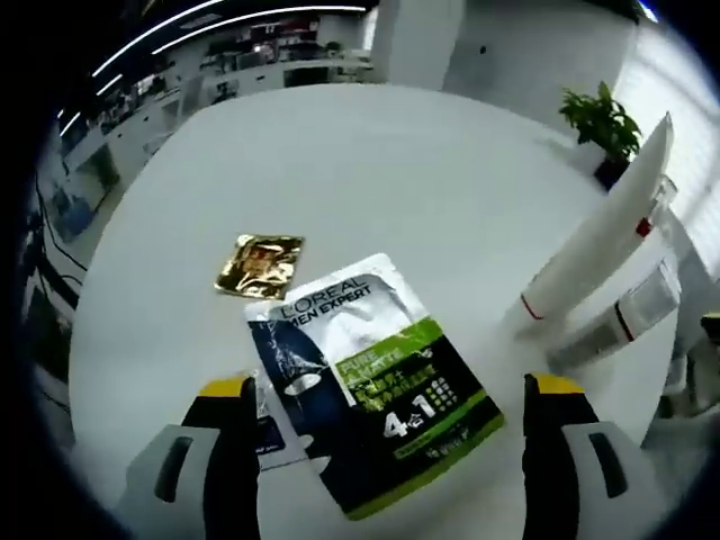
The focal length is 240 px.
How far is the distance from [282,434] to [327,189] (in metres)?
0.228

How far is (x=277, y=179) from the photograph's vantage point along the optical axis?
244 millimetres

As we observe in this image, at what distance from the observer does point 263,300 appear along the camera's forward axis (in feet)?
0.515

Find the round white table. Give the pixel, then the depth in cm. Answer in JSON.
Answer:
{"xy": [371, 170], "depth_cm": 27.3}

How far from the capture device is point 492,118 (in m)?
0.635

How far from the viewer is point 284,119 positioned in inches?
14.68

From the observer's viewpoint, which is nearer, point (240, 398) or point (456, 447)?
point (240, 398)

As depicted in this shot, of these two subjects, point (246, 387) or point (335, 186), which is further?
point (335, 186)

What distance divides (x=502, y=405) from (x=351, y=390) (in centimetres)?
10.4

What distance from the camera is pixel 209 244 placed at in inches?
7.04

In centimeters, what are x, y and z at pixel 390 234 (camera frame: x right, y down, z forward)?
(0.7, -3.8, 21.1)

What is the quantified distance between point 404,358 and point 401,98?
727mm

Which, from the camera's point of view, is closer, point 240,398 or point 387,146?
point 240,398

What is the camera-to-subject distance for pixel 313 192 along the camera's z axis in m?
0.234

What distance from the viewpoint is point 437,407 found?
130mm

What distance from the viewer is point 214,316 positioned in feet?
0.469

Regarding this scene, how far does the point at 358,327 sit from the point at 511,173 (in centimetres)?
37.8

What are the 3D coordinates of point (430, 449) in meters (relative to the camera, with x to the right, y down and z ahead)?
(0.028, 0.103, 0.114)
